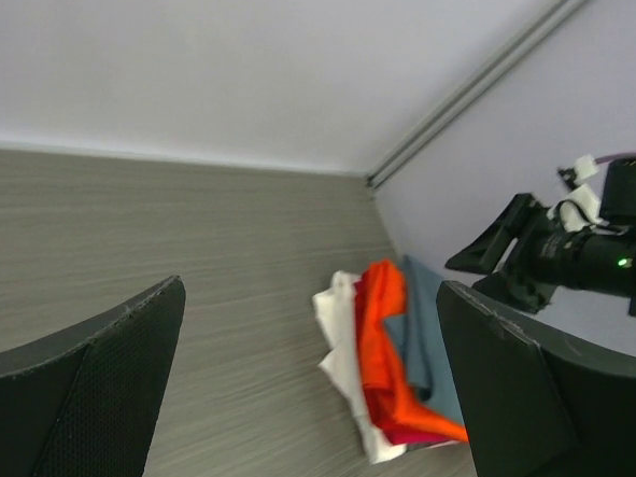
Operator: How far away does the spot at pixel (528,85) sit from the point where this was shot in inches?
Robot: The image puts the spot at pixel (528,85) at a depth of 23.6 in.
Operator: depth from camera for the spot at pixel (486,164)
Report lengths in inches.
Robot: The z-distance from the camera to the spot at pixel (486,164) is 25.9 in.
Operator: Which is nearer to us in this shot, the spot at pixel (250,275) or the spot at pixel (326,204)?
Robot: Comparing how far the spot at pixel (250,275) and the spot at pixel (326,204) are from the camera, the nearer is the spot at pixel (250,275).
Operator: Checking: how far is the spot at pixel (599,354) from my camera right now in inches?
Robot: The distance from the camera to the spot at pixel (599,354) comes out to 3.1 in.
